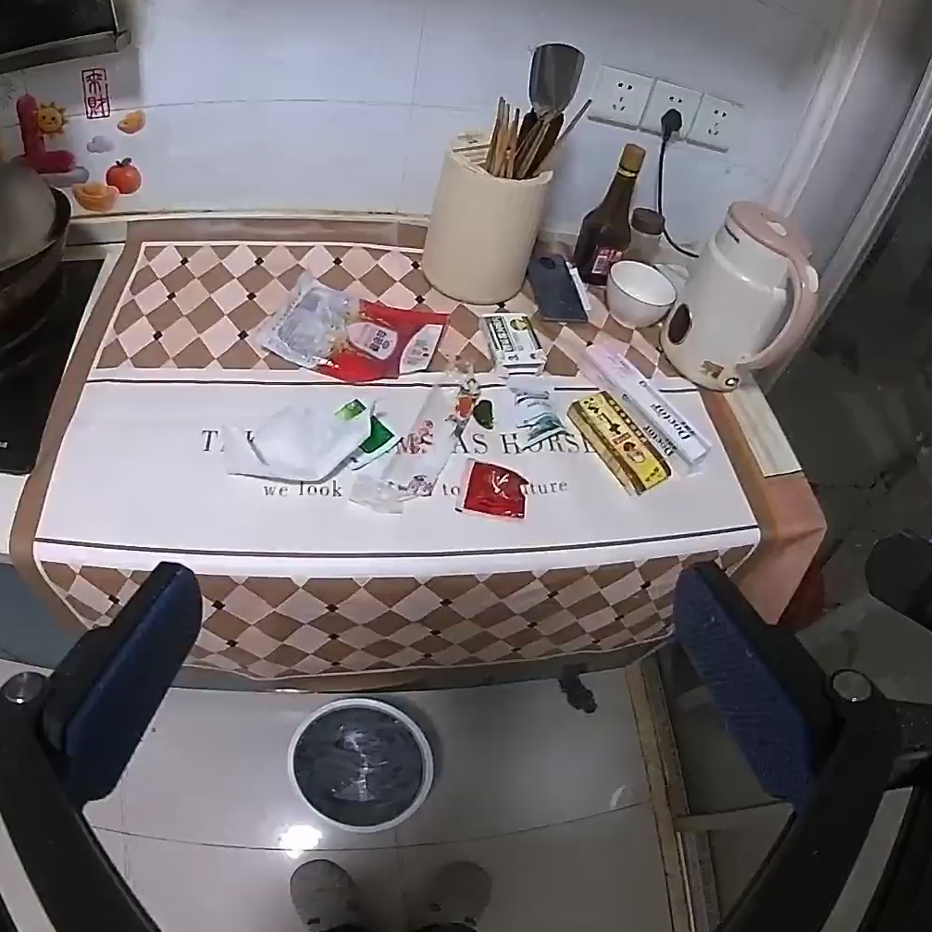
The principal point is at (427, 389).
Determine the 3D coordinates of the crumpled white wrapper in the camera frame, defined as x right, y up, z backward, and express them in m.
(-0.149, -0.045, -0.610)

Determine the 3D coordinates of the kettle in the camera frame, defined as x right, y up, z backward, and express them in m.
(0.398, 0.119, -0.661)

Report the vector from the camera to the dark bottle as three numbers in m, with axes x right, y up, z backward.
(0.268, 0.268, -0.817)

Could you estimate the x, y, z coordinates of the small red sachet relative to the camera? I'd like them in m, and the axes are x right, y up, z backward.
(0.065, -0.099, -0.603)

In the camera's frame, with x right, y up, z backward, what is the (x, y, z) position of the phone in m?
(0.194, 0.170, -0.855)

